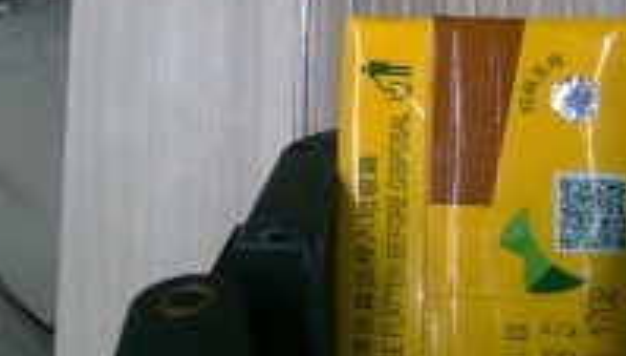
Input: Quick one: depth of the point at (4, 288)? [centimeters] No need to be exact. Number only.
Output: 34
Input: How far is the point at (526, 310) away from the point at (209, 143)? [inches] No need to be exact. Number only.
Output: 6
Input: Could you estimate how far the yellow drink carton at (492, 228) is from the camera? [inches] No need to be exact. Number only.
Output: 3
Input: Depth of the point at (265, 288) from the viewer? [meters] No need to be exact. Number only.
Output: 0.07
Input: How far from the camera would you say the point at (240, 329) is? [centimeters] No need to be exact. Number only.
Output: 6
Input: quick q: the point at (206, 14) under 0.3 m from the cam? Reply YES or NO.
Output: YES
